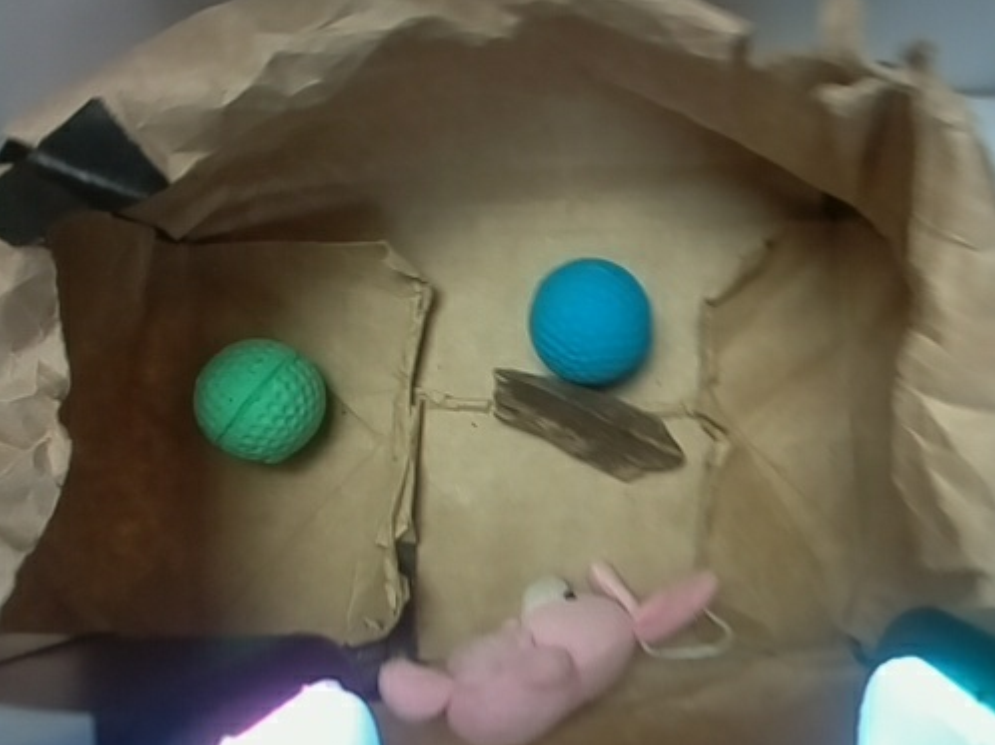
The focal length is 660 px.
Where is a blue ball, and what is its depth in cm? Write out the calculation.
Pixel: (592, 320)
Edges: (591, 258), (591, 386)
Apparent size = 386 − 258 = 128 px
Physical size ≈ 4.0 cm
Depth = focal length × physical size ÷ apparent size = 660 × 4.0 ÷ 128 = 20.6 cm
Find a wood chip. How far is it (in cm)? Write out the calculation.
Pixel: (588, 424)
Edges: (493, 387), (679, 465)
Apparent size = √((679 − 493)² + (465 − 387)²) = 202 px
Physical size ≈ 6.9 cm
Depth = focal length × physical size ÷ apparent size = 660 × 6.9 ÷ 202 = 22.5 cm
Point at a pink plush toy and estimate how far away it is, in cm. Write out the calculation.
Pixel: (544, 660)
Edges: (421, 722), (710, 573)
Apparent size = √((710 − 421)² + (722 − 573)²) = 325 px
Physical size ≈ 10.1 cm
Depth = focal length × physical size ÷ apparent size = 660 × 10.1 ÷ 325 = 20.5 cm
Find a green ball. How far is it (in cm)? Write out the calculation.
Pixel: (260, 402)
Edges: (197, 384), (327, 417)
Apparent size = √((327 − 197)² + (417 − 384)²) = 134 px
Physical size ≈ 4.0 cm
Depth = focal length × physical size ÷ apparent size = 660 × 4.0 ÷ 134 = 19.7 cm
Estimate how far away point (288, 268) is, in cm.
23.5
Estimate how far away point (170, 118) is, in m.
0.142
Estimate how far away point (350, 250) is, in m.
0.229
